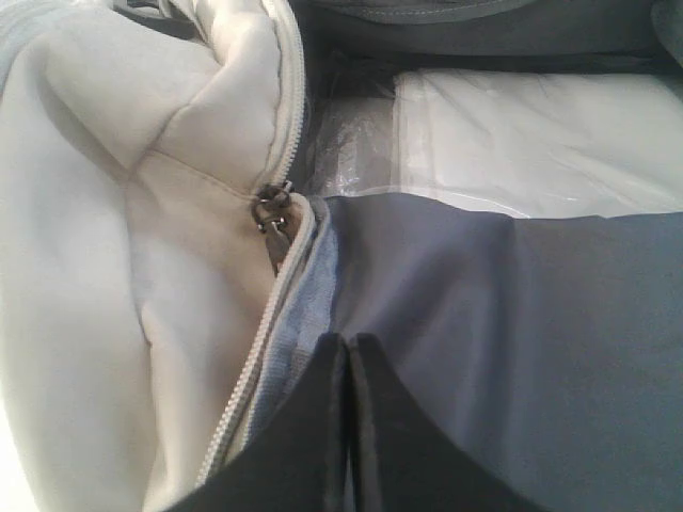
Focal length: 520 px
[request] Straight-line distance, the zipper slider at (x=270, y=209) to the spot at (x=20, y=285)? No need to be exact.
[reply] ~76 millimetres
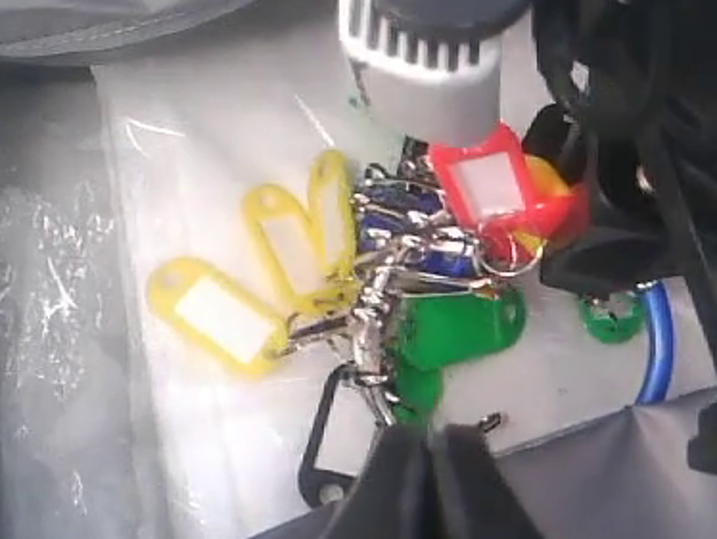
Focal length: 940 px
[request] Straight-line distance, the key tags at (x=399, y=284) to the spot at (x=131, y=77)? No need to be exact.
[reply] ~120 millimetres
